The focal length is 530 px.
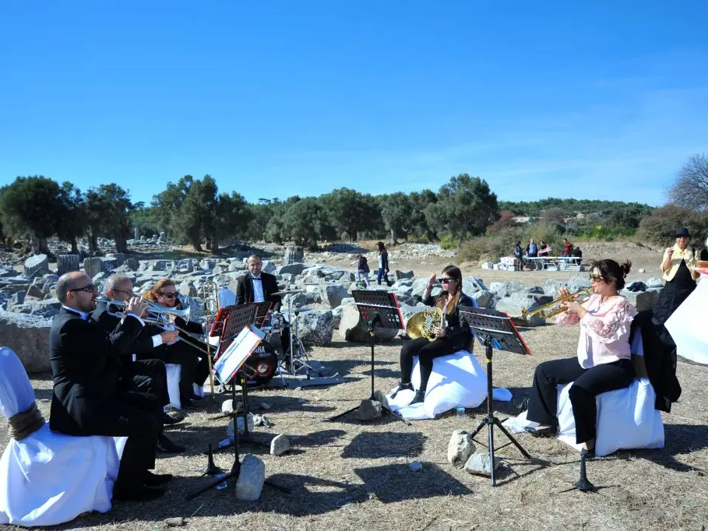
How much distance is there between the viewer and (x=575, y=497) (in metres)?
4.19

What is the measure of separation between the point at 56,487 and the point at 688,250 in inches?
373

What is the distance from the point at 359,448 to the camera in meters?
5.28

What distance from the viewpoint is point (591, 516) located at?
391cm

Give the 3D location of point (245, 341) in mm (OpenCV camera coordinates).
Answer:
(-968, 678, 4737)

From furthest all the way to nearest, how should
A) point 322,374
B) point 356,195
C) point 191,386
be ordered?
1. point 356,195
2. point 322,374
3. point 191,386

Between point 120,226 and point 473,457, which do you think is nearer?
point 473,457

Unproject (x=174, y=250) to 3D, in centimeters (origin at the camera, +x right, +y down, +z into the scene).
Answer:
(-1691, -143, 4995)

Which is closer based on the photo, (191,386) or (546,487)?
(546,487)

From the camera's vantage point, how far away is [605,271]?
16.1 ft

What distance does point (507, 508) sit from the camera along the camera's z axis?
4.07m

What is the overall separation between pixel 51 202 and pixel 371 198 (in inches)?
1274

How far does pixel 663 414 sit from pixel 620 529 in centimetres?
280

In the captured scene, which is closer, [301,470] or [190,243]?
[301,470]

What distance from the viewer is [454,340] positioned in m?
6.36

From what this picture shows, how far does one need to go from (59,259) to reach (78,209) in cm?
1657

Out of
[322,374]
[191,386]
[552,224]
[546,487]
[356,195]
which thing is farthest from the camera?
[356,195]

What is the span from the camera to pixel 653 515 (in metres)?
3.91

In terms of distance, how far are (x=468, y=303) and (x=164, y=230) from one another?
48.1m

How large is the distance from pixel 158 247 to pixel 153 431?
54.7 metres

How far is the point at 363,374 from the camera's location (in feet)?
27.4

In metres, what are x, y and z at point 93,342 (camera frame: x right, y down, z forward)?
(-1.96, 0.58, 3.98)

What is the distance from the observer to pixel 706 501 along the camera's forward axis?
13.5ft
